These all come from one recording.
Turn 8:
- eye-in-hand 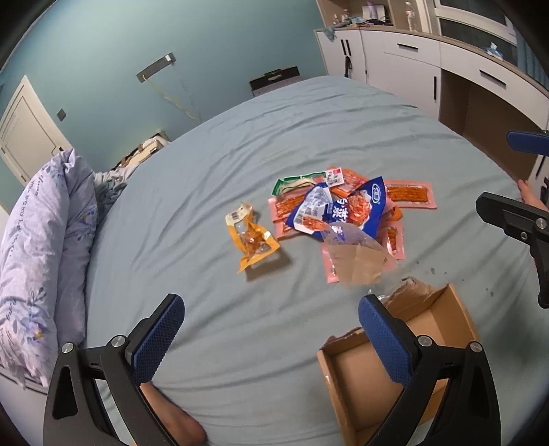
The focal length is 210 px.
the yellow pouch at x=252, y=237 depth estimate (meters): 0.38
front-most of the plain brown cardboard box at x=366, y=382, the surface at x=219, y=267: plain brown cardboard box at x=366, y=382
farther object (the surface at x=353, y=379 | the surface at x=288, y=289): surface at x=288, y=289
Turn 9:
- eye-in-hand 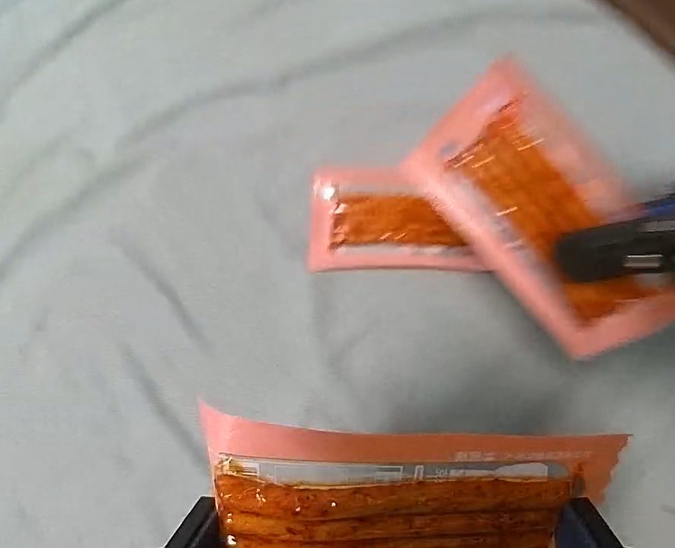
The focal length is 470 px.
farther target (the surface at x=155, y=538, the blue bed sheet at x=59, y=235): blue bed sheet at x=59, y=235
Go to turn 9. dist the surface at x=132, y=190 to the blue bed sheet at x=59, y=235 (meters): 0.06
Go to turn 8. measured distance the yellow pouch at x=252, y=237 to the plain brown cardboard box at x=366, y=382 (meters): 0.30
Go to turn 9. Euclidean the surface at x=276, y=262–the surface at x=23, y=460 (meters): 0.22
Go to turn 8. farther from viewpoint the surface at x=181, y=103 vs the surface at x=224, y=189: surface at x=181, y=103
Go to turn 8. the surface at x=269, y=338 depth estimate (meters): 0.29
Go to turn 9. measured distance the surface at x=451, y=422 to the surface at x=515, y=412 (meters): 0.04
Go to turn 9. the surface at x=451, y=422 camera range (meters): 0.26
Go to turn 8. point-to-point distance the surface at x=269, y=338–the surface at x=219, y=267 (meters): 0.17
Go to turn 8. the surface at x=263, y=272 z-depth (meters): 0.36
